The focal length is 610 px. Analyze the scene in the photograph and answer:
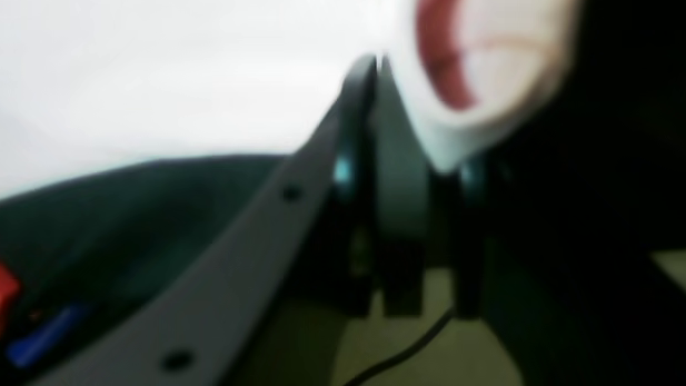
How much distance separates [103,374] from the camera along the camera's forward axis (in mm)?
61

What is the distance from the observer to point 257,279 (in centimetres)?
7.1

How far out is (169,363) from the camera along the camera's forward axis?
0.205 feet

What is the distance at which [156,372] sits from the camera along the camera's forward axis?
0.060 m
